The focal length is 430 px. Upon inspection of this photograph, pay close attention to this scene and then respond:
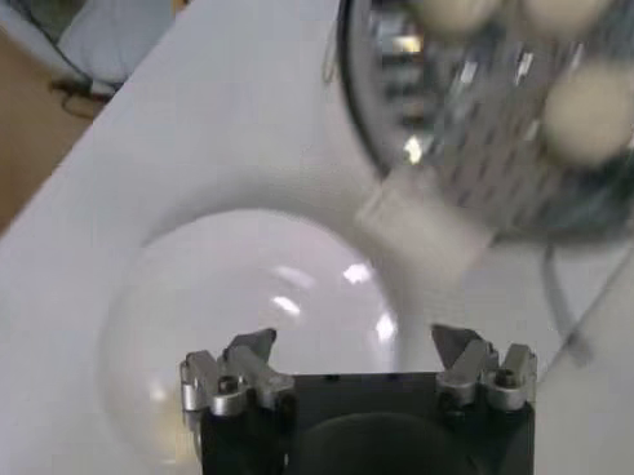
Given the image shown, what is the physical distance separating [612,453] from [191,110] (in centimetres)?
67.8

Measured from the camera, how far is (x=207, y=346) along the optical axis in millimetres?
459

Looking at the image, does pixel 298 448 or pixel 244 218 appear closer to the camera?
pixel 298 448

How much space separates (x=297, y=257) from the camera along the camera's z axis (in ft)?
1.504

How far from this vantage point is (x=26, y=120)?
1.099 metres

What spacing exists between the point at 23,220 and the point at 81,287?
0.274 ft

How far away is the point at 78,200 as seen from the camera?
1.431ft

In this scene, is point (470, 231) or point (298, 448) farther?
point (470, 231)

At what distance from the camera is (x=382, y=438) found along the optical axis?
0.128m

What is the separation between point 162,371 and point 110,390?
5.0 cm

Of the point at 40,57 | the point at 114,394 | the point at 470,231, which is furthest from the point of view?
the point at 40,57

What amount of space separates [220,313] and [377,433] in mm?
350

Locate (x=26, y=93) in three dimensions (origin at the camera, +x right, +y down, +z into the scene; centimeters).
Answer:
(-71.6, -35.5, 109.4)

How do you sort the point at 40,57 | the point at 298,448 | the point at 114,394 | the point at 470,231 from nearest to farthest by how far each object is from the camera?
1. the point at 298,448
2. the point at 470,231
3. the point at 114,394
4. the point at 40,57

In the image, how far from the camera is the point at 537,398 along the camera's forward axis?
50.9 cm

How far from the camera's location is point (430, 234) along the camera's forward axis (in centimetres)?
28.6

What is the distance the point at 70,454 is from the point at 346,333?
313 mm

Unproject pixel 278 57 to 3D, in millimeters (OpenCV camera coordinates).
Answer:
(-40, -190, 455)

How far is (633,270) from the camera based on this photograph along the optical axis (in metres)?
0.530

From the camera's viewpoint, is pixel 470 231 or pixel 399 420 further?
pixel 470 231

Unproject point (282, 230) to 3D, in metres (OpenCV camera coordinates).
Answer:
(-0.036, -0.007, 0.447)

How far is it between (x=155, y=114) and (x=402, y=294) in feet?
1.080

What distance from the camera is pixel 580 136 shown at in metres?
0.319
